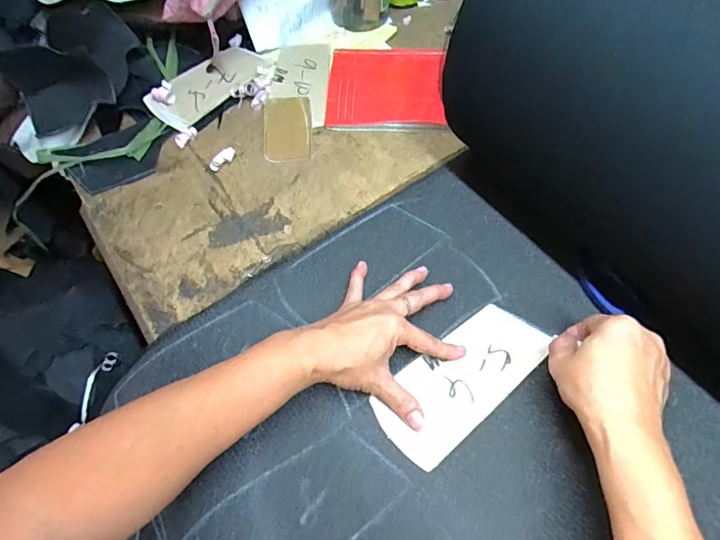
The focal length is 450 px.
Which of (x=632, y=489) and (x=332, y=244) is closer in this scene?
(x=632, y=489)

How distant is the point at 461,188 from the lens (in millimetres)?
486

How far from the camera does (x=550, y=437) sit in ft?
1.17

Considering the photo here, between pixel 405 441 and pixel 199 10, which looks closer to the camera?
pixel 405 441

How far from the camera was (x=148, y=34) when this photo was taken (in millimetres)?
581

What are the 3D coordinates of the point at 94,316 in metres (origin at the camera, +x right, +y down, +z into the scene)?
(-0.365, 0.063, 0.616)

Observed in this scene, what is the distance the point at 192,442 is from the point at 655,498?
0.910ft

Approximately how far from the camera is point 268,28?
0.61 m

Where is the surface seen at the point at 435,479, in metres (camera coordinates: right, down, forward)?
(0.057, 0.160, 0.343)

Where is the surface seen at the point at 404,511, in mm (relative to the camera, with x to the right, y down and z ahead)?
(32, 177, 331)

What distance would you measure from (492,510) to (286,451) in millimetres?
159

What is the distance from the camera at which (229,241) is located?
0.47 metres

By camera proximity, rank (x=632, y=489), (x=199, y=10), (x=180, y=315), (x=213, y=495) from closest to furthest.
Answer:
(x=632, y=489) < (x=213, y=495) < (x=180, y=315) < (x=199, y=10)

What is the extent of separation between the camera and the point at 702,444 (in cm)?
34.6

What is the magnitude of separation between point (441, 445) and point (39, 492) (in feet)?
0.86

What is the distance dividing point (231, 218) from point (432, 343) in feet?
0.83

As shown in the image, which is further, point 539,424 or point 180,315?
point 180,315

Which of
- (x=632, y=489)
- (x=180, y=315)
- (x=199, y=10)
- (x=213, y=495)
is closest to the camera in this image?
(x=632, y=489)

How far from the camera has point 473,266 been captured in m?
0.44

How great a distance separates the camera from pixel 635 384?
296 mm

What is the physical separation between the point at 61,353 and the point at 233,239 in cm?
30.0

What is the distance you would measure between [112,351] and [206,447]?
1.168 feet

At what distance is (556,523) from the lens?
32.8 cm
